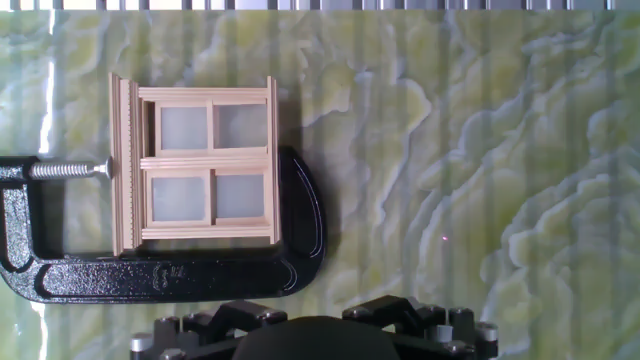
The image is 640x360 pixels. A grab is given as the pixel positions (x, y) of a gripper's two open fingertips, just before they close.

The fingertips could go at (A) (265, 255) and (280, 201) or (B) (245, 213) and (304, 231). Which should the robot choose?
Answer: B

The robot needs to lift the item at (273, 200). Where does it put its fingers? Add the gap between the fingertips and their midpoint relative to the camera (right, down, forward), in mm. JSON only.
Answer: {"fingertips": [[256, 209], [292, 226]], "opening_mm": 34, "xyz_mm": [-41, 36, 389]}

